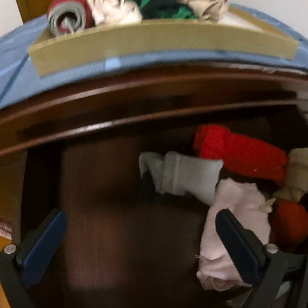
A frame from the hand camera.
Input: What's the camera's distance to the cardboard tray at (145, 44)? Tell me briefly.
Output: Roughly 15 centimetres from the viewpoint.
Input: Depth of the open drawer at (98, 223) minus depth of pixel (144, 63)? Tell me briefly.
Output: Just about 7 centimetres.
Input: I want to know how far the red-and-grey roll at (69, 14) is from the camera. Tell me briefly.
Output: Somewhere near 16 centimetres.
Input: the tabletop at (116, 91) further from lens than pixel (226, 198)
Return a boolean.
Output: false
